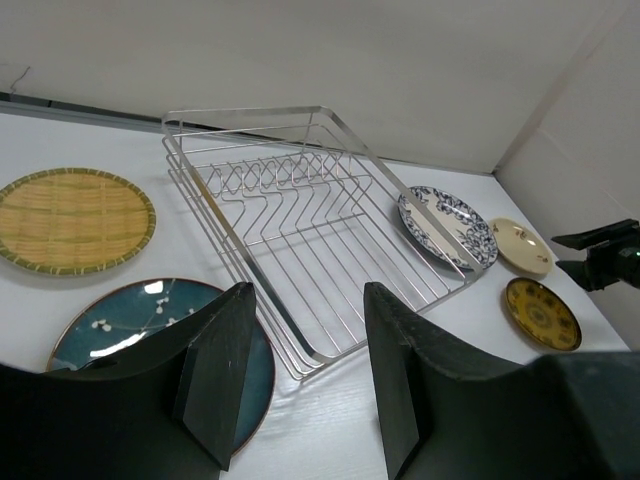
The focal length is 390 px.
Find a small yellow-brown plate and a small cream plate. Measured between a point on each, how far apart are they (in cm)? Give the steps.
Small yellow-brown plate: at (536, 309), depth: about 70.1 cm
Small cream plate: at (521, 245), depth: about 83.2 cm
Offset in the image plane: about 12.2 cm
Depth offset = 83.2 - 70.1 = 13.1 cm
Straight-line distance = sqrt(offset in the image plane^2 + depth offset^2) = sqrt(12.2^2 + 13.1^2) = 17.9 cm
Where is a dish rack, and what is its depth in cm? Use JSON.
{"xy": [290, 197], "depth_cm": 67.8}
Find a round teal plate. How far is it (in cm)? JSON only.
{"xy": [136, 310], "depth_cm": 43.1}
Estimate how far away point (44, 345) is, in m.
0.39
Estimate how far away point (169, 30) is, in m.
0.59
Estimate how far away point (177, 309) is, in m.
0.45
